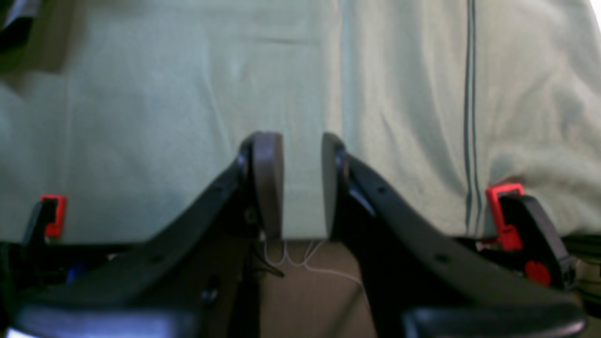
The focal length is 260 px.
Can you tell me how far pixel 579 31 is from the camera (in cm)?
25.7

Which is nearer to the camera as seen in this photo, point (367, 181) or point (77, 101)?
point (367, 181)

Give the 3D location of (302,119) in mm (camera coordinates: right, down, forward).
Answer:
(1, -46, 236)

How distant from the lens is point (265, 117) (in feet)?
0.769

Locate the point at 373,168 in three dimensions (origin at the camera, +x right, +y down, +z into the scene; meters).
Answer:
(0.065, -0.001, 0.233)

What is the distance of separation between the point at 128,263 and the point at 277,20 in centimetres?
24.9

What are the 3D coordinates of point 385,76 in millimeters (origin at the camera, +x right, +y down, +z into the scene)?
(79, -88, 244)

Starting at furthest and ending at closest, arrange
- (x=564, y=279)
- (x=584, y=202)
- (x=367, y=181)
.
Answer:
(x=584, y=202)
(x=564, y=279)
(x=367, y=181)

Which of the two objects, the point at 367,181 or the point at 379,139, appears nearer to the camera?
the point at 367,181

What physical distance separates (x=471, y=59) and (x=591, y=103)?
130 mm

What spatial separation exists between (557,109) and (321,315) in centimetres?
91.1

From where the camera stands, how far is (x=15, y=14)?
219mm

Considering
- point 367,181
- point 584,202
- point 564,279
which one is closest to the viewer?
point 367,181

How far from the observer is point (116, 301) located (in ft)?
0.148

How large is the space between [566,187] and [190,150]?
354 mm

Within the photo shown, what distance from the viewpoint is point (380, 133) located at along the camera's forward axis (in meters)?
0.237

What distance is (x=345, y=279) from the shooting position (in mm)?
944

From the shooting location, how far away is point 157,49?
9.18 inches

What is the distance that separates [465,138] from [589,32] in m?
0.182

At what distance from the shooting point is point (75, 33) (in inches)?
8.96

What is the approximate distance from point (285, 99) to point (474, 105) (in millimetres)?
180

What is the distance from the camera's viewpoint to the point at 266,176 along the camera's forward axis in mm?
90
